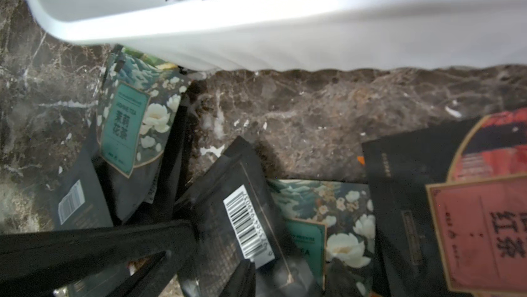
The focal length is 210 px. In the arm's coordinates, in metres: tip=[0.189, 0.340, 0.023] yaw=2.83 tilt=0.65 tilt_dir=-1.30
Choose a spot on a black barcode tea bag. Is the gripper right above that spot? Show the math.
Black barcode tea bag: pixel (246, 222)
Spot straight below the gripper: (291, 261)
Gap right in the image ≈ -0.027 m
Gap up in the image ≈ 0.012 m
Image right, in the arm's axes = (cos(yaw), sin(yaw)) = (cos(2.83), sin(2.83)) = (-0.952, 0.307)
Image up, in the arm's axes = (-sin(yaw), cos(yaw)) = (-0.307, -0.952)
Move = gap right · image right + gap up · image up = -0.027 · (-0.952, 0.307) + 0.012 · (-0.307, -0.952) = (0.022, -0.020) m
Target = tip + move = (0.189, 0.340) + (0.022, -0.020) = (0.211, 0.320) m
Distance to move = √(0.022² + (-0.020)²) = 0.030 m
Lined up (within 0.02 m)? 0.030 ≥ 0.02, so no
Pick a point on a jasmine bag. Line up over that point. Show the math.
Jasmine bag: pixel (343, 213)
Spot straight below the gripper: (291, 261)
Gap right in the image ≈ 0.024 m
Gap up in the image ≈ 0.021 m
Image right, in the arm's axes = (cos(yaw), sin(yaw)) = (cos(2.83), sin(2.83)) = (-0.952, 0.307)
Image up, in the arm's axes = (-sin(yaw), cos(yaw)) = (-0.307, -0.952)
Move = gap right · image right + gap up · image up = 0.024 · (-0.952, 0.307) + 0.021 · (-0.307, -0.952) = (-0.029, -0.013) m
Target = tip + move = (0.189, 0.340) + (-0.029, -0.013) = (0.160, 0.327) m
Distance to move = √((-0.029)² + (-0.013)²) = 0.032 m
Lined up before moving (within 0.02 m)? 0.032 ≥ 0.02, so no
